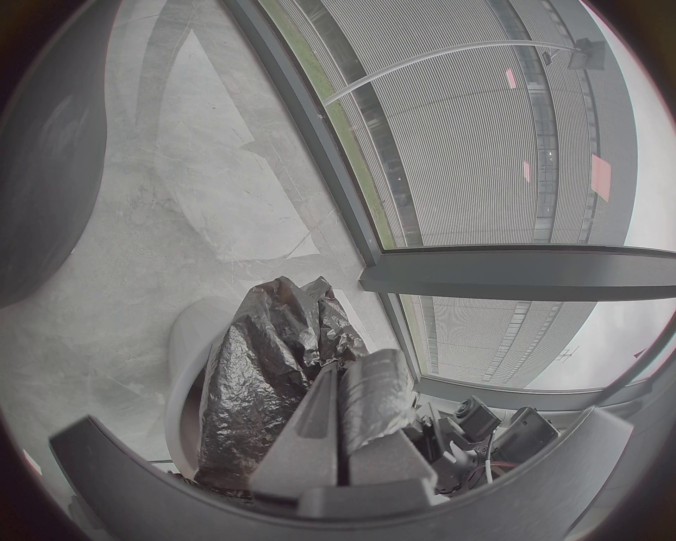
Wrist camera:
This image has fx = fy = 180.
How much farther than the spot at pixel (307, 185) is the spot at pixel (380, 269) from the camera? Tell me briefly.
Something like 159 millimetres.
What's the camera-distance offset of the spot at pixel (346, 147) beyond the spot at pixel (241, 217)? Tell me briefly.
Estimated 102 millimetres.
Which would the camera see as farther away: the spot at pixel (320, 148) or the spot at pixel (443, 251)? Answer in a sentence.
That's the spot at pixel (443, 251).
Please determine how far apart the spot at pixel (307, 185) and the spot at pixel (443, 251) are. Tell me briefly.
Approximately 451 millimetres.
